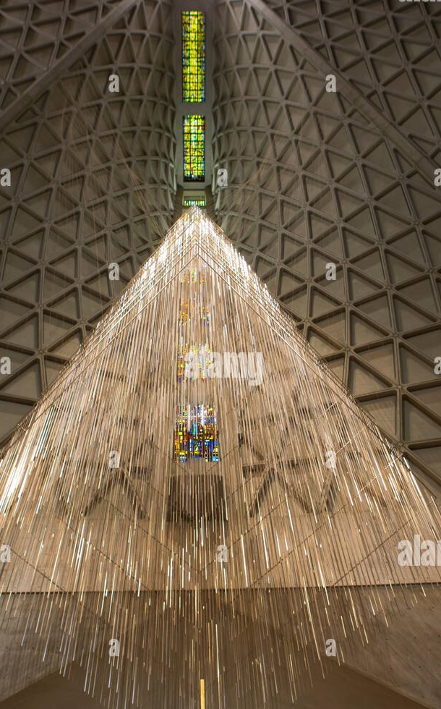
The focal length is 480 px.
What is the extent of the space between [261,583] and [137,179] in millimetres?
18720

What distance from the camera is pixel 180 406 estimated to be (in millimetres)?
6095

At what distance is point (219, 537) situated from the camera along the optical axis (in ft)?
18.4

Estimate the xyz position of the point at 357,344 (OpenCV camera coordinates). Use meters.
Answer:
(4.52, -0.27, 15.91)

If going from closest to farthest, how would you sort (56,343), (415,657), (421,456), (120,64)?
(415,657)
(421,456)
(56,343)
(120,64)

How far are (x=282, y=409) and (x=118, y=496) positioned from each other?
230cm

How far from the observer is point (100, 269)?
18259 mm

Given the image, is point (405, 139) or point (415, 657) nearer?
point (415, 657)

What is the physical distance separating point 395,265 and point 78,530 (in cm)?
1416

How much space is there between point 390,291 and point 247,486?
39.6ft

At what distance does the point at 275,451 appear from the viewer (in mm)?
5998

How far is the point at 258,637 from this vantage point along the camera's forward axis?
217 inches

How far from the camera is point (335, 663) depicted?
6422 millimetres

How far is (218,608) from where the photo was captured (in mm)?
5465

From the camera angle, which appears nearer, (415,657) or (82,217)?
(415,657)

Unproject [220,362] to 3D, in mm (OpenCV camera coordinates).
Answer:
(5, 126, 6193)

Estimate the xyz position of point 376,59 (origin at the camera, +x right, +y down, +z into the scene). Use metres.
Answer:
(5.57, -10.42, 18.23)

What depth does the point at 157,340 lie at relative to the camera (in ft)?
21.1

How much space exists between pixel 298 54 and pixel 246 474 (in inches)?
751

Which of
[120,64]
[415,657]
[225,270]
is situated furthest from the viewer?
[120,64]

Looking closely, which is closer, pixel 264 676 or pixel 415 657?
pixel 264 676

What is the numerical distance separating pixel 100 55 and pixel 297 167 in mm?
8584

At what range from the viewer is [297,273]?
1833cm
